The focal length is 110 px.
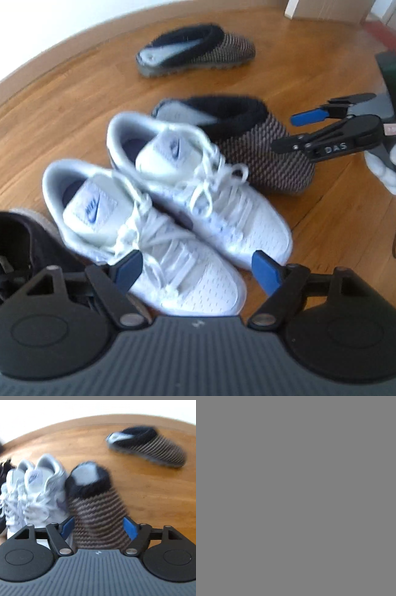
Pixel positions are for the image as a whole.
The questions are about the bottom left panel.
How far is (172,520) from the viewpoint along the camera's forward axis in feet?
0.721

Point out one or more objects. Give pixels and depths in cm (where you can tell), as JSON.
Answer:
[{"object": "wood floor", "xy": [165, 493], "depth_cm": 25.3}, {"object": "striped slipper", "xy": [95, 502]}]

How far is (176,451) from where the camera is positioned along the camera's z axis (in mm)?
242

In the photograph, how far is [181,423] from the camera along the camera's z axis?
32.0 cm

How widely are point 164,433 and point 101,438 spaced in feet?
0.952

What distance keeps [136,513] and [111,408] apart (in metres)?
0.465

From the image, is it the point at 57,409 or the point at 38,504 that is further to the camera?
the point at 57,409

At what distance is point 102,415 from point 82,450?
23.2 centimetres

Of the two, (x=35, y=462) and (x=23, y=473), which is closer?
(x=23, y=473)

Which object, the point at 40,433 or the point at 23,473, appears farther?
the point at 40,433

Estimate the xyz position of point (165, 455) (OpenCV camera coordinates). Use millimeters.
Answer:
(187, -115, 252)

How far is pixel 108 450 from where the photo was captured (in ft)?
1.204

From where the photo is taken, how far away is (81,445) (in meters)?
0.411

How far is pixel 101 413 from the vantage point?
42.0 centimetres

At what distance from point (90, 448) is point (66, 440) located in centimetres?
16.9

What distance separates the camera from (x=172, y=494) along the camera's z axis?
0.814 feet

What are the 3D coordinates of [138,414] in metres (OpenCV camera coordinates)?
(0.183, -0.375, 0.377)

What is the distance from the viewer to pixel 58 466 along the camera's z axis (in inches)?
8.54
